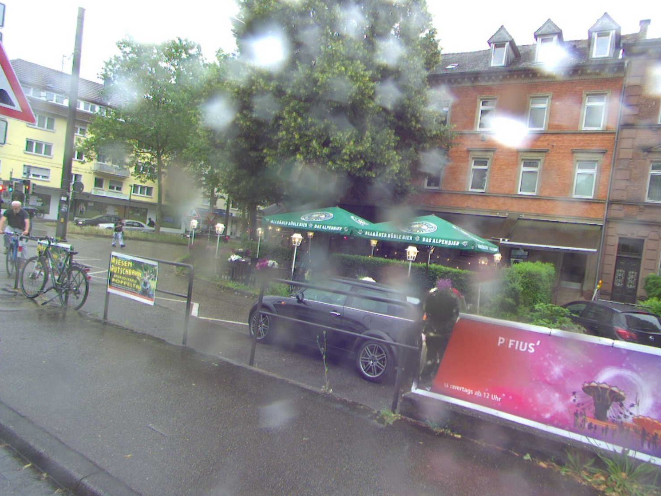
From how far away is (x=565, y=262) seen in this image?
22814 millimetres

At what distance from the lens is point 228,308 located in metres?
11.8

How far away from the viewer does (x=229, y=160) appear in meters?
22.0

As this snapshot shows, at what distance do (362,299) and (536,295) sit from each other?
39.0ft

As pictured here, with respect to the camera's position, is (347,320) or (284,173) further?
(284,173)

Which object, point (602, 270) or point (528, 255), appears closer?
point (602, 270)

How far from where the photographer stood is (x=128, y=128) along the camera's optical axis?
34602 millimetres

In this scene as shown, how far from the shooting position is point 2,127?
14.3 ft

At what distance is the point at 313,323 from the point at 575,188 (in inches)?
799

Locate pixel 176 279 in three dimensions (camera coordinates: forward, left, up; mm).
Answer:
(17230, 5827, -1158)

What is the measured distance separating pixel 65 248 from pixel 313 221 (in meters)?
9.00

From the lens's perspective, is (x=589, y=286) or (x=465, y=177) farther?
(x=465, y=177)

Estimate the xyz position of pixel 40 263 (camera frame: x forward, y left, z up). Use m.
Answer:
(8.01, 4.98, -0.26)

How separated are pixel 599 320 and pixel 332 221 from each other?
8.92 m

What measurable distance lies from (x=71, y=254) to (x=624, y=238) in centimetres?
2303

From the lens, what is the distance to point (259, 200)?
21.5 meters

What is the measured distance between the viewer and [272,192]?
71.7ft

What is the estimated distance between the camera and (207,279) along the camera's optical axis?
57.5ft

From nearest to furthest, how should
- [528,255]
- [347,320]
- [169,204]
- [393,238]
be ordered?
[347,320] → [393,238] → [528,255] → [169,204]

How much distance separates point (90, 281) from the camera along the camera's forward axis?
745 cm

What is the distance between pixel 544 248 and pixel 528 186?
505 cm

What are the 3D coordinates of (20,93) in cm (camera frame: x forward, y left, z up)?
(444, 292, 140)

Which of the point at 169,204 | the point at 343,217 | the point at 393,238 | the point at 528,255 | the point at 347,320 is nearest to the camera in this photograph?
the point at 347,320
